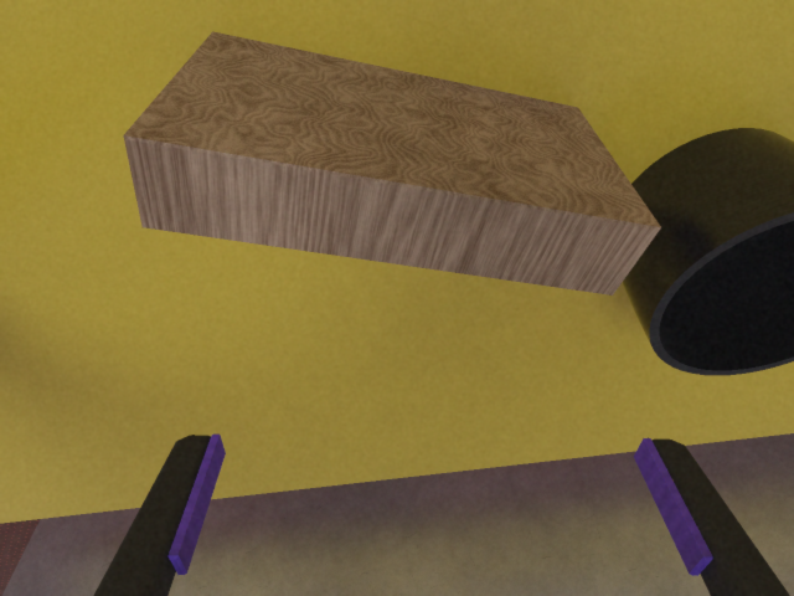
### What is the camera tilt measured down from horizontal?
46°

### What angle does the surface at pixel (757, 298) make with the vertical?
3°

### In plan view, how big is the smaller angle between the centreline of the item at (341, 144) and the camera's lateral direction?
11°

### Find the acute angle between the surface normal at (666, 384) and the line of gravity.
0°

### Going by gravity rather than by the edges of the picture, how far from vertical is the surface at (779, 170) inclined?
2°

